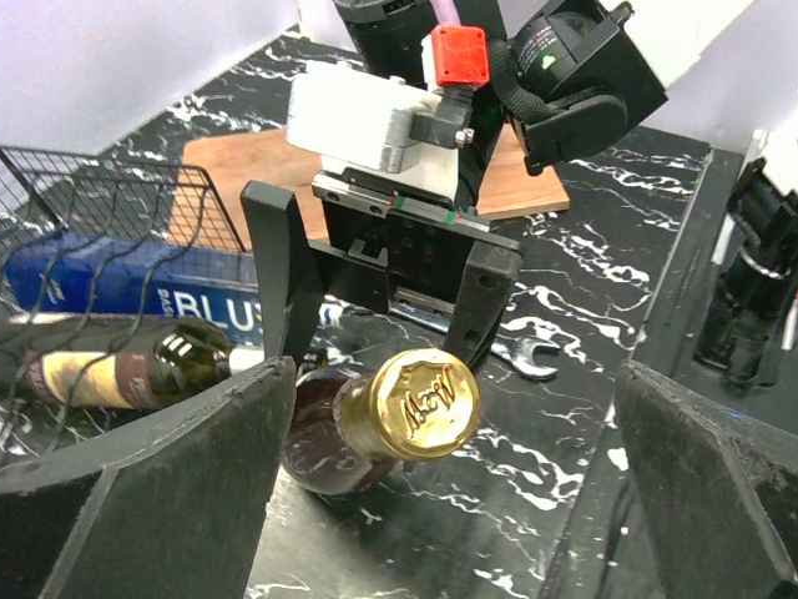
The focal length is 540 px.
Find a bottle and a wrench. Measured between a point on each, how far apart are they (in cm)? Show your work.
Bottle: pixel (168, 365), depth ≈ 39.8 cm
Wrench: pixel (513, 350), depth ≈ 49.0 cm
Offset in the image plane ≈ 26.4 cm
Depth offset = 49.0 − 39.8 = 9.2 cm
Total distance = √(offset in the image plane² + depth offset²) = √(26.4² + 9.2²) = 28.0 cm
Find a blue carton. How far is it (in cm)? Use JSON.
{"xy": [205, 280], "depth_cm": 44.5}
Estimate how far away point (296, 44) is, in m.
0.879
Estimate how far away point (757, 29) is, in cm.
61.3
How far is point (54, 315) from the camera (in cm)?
43.7
